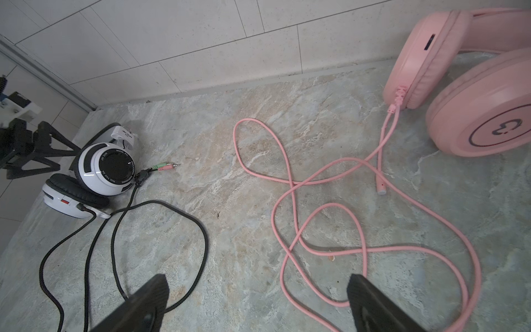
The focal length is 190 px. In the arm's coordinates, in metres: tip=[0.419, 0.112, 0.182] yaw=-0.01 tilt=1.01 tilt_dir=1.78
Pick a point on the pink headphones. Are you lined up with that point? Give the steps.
Pink headphones: at (478, 115)
Spot straight below the gripper: (297, 288)
Offset right in the image ~ 0.192 m
Offset up in the image ~ 0.129 m
Image right, in the arm's axes = (cos(yaw), sin(yaw)) = (cos(-0.01), sin(-0.01)) = (1.000, -0.010)
Image up, in the arm's axes = (-sin(yaw), cos(yaw)) = (0.010, 1.000)
Move = offset right * image right + offset up * image up = 0.192 * (1.000, -0.010) + 0.129 * (0.010, 1.000) = (0.193, 0.127) m
New position = tip + move = (0.419, 0.112) + (0.193, 0.127) = (0.612, 0.239) m
Length of the move = sqrt(0.193**2 + 0.127**2) = 0.231 m
Lined up (within 0.02 m)? 0.231 >= 0.02, so no
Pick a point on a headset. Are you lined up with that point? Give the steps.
Headset: at (102, 166)
Spot straight below the gripper: (297, 288)
Offset right in the image ~ -0.315 m
Offset up in the image ~ 0.184 m
Image right, in the arm's axes = (cos(yaw), sin(yaw)) = (cos(-0.01), sin(-0.01)) = (1.000, -0.010)
Image up, in the arm's axes = (-sin(yaw), cos(yaw)) = (0.010, 1.000)
Move = offset right * image right + offset up * image up = -0.315 * (1.000, -0.010) + 0.184 * (0.010, 1.000) = (-0.313, 0.187) m
New position = tip + move = (0.419, 0.112) + (-0.313, 0.187) = (0.106, 0.299) m
Length of the move = sqrt((-0.313)**2 + 0.187**2) = 0.365 m
Lined up (within 0.02 m)? 0.365 >= 0.02, so no
